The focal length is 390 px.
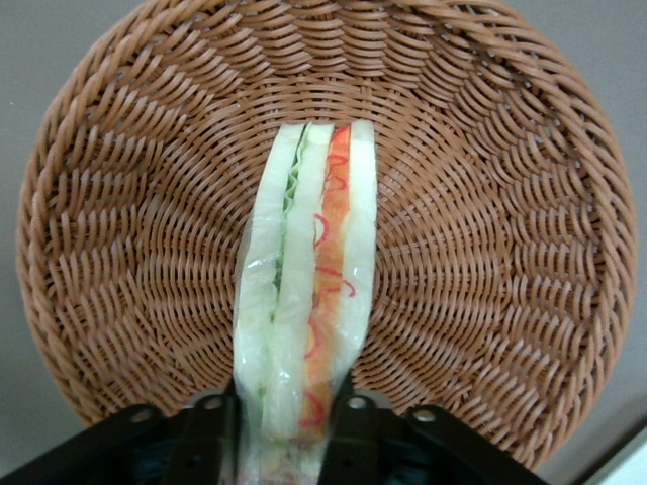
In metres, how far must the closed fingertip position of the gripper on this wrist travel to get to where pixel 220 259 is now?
0.09

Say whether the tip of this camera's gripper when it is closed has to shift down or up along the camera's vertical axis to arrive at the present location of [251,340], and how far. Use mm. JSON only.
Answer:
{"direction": "up", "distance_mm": 21}

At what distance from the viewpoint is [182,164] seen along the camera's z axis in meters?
0.22

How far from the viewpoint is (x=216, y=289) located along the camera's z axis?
23.3 centimetres

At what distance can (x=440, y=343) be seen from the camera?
9.22 inches

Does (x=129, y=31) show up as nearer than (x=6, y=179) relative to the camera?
Yes

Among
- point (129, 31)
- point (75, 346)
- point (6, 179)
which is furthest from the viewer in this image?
point (6, 179)

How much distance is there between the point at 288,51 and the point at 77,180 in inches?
4.75

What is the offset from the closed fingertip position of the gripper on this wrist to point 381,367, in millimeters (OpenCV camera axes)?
(46, 21, 76)

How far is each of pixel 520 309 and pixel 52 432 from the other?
1.058ft

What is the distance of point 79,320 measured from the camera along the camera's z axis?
0.688ft

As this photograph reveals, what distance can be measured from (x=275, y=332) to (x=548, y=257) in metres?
0.15

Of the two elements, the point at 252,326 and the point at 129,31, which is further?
the point at 129,31

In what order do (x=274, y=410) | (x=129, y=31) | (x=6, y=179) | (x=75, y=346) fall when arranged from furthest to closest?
(x=6, y=179) → (x=75, y=346) → (x=129, y=31) → (x=274, y=410)

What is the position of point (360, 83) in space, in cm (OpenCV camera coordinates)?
(1.8, -8.6, 20.5)

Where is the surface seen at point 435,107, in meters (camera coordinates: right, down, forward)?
(0.058, -0.074, 0.206)

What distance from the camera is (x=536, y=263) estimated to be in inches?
8.25

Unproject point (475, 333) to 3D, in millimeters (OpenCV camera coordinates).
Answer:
(88, 51, 229)

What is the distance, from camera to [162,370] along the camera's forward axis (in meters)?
0.24

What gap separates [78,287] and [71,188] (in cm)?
5.4

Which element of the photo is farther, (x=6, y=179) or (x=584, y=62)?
(x=6, y=179)

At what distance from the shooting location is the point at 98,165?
0.19 metres

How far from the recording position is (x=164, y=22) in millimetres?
161

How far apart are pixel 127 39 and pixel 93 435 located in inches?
5.91

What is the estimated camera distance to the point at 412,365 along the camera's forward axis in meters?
0.24

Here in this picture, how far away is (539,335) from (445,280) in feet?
0.18

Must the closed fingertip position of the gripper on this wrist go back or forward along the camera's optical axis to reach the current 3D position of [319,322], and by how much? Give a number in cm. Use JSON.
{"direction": "back", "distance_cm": 2.8}
